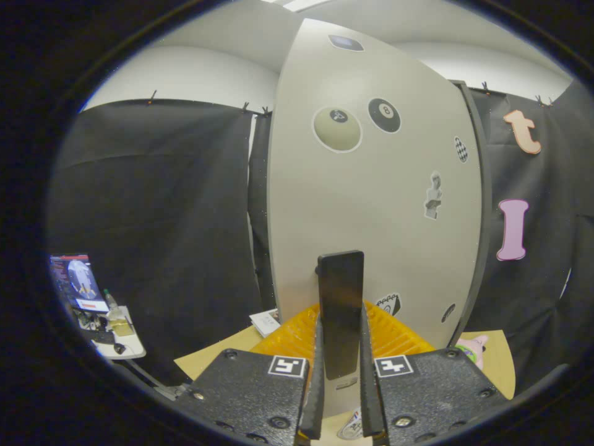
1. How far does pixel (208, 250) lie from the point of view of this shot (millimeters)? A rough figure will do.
980
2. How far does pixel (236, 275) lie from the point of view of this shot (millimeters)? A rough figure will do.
1063
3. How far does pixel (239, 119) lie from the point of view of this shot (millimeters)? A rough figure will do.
1058
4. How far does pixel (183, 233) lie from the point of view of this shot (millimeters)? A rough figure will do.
905
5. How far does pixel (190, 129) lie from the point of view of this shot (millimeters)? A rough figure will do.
888
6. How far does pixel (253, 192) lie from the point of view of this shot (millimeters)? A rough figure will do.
1115
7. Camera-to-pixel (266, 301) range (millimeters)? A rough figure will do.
1144
